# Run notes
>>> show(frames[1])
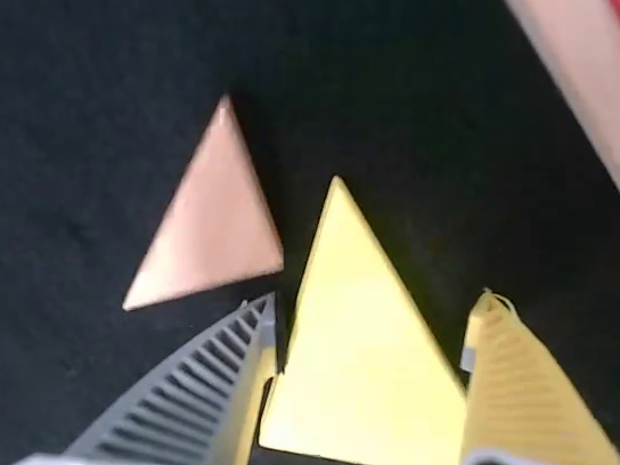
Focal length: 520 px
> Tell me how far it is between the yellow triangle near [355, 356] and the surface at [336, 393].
1.1 cm.
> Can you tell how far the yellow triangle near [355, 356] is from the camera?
11.3 cm.
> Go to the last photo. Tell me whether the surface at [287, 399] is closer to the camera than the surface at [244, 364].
No.
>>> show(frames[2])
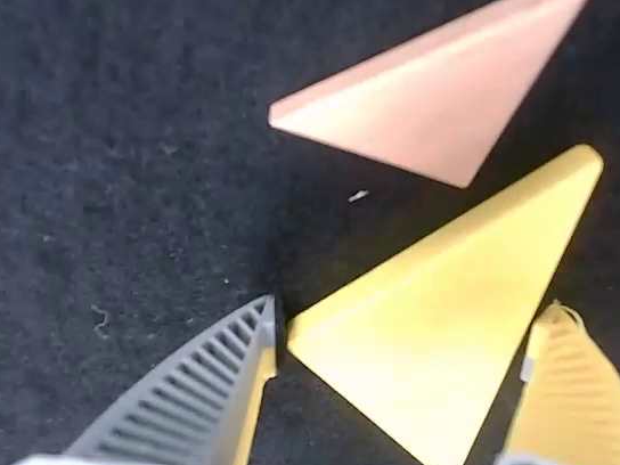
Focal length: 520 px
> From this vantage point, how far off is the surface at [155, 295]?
10.7 cm.
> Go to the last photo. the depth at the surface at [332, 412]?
13.1 cm.
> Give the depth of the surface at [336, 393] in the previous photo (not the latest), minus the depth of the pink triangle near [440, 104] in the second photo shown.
3.3 cm.
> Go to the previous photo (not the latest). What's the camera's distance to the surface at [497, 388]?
9.3 cm.
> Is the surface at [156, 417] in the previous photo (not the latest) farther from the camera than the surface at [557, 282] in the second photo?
No.
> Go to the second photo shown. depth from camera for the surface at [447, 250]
9.6 cm.
